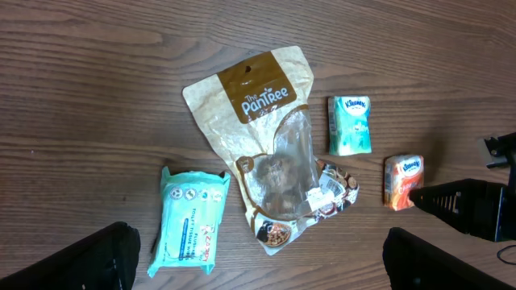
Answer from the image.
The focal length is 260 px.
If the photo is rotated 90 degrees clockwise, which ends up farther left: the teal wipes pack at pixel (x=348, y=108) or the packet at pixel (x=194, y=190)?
the packet

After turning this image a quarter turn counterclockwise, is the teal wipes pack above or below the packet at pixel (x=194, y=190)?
above

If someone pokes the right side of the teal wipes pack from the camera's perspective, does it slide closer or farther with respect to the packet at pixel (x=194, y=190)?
closer

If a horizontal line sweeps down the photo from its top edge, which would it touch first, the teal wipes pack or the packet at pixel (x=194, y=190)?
the teal wipes pack

